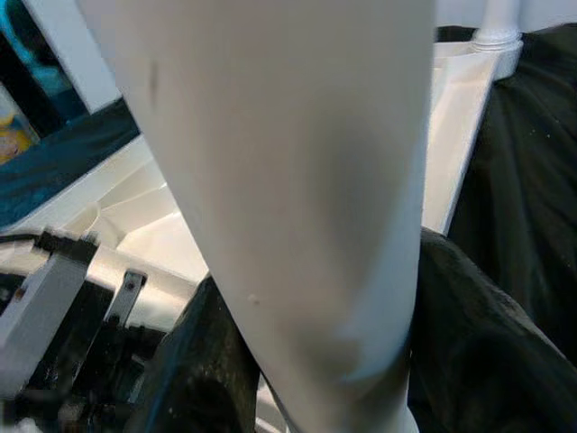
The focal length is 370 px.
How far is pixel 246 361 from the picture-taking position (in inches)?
2.52

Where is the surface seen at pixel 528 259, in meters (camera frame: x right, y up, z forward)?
(0.173, -0.034, 0.260)

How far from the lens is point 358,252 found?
0.175 feet

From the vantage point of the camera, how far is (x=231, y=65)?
4.8 centimetres

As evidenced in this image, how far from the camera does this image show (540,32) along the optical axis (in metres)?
0.528

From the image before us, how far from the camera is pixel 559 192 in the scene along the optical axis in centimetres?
32.4

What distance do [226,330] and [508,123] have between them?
1.554 feet

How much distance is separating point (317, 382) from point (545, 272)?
0.861 feet

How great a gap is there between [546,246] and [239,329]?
0.971 feet

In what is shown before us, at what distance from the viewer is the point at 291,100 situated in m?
0.050

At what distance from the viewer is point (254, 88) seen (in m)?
0.050

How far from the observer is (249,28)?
4.5cm

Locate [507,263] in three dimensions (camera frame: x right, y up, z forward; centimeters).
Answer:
(15.9, -3.7, 26.2)

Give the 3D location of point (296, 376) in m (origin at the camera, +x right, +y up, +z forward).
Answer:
(0.001, -0.029, 0.063)

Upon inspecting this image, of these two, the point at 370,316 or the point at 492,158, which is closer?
the point at 370,316

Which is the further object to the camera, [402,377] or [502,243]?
[502,243]

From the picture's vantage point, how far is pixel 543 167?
35.5cm

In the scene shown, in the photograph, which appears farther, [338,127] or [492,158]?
[492,158]

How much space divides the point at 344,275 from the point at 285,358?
0.065 feet

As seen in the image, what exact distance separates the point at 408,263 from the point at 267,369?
32 mm

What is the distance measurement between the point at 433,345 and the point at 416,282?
11 mm
